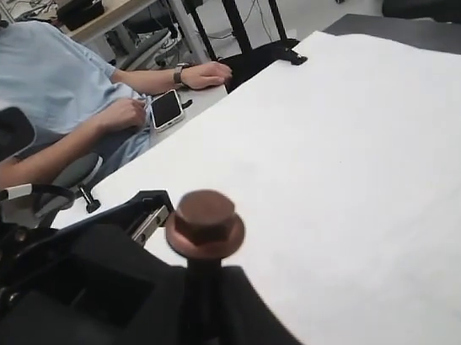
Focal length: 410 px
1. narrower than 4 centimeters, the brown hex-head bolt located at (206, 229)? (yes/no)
Yes
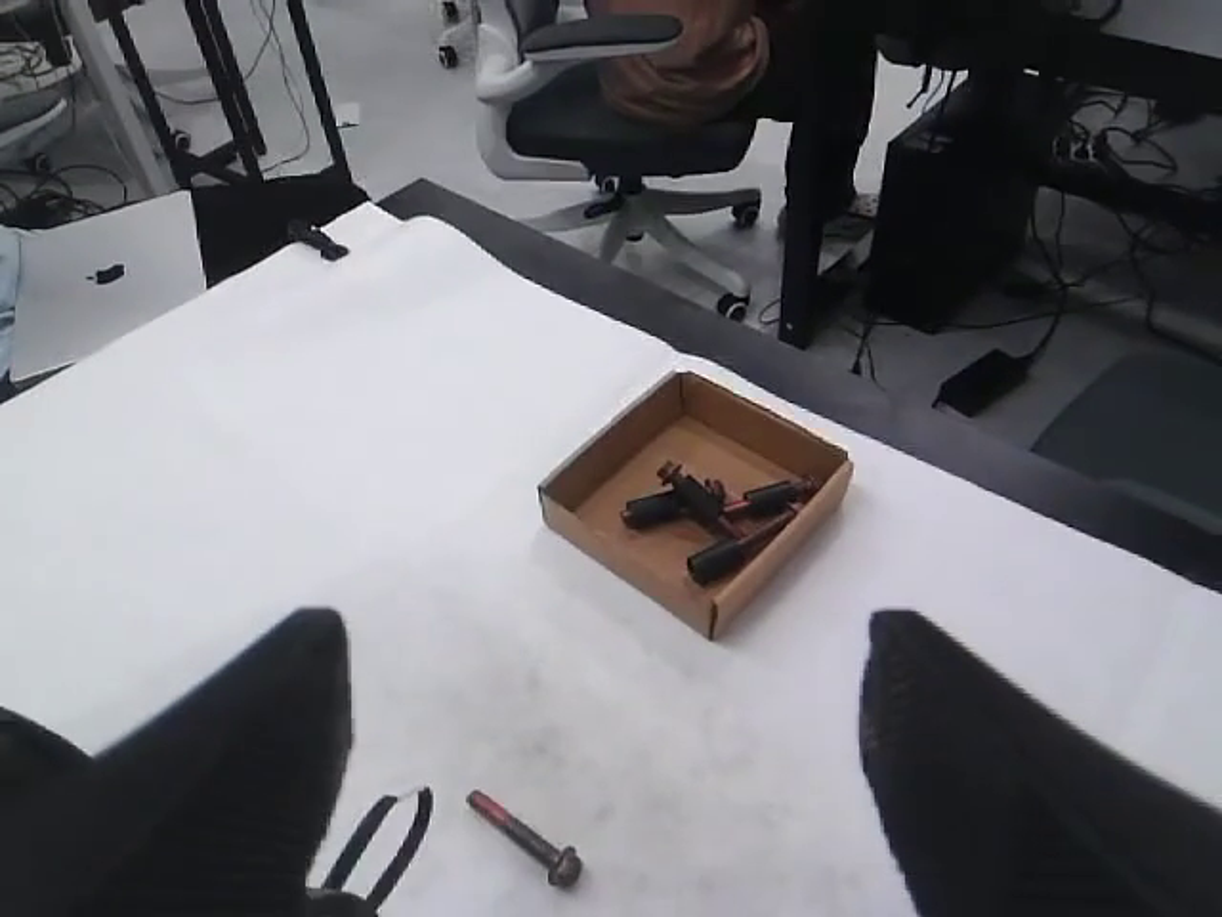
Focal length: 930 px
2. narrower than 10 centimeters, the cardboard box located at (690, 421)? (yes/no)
No
